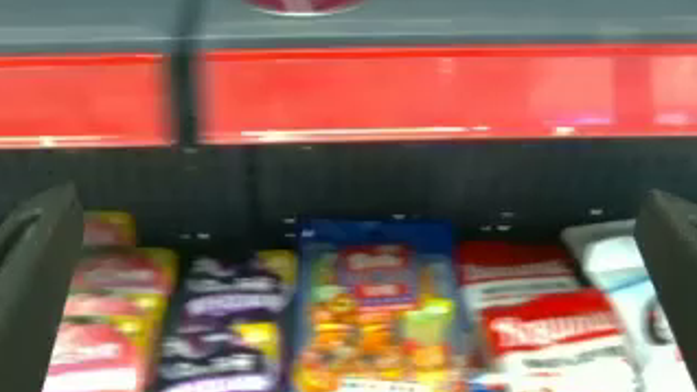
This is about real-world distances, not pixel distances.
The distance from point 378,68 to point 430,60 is 0.02 m.
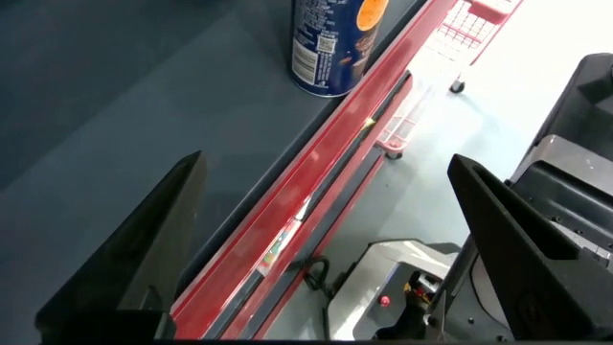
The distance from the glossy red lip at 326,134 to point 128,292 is 0.20 m.
